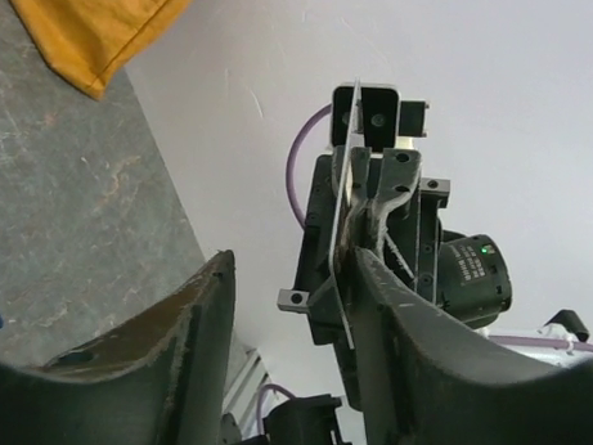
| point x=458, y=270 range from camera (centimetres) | 32.8 |
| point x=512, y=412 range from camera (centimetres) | 4.5 |
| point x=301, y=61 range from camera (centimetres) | 77.3 |
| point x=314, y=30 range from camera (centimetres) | 76.6 |
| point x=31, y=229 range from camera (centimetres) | 42.3 |
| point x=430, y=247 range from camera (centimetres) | 27.1 |
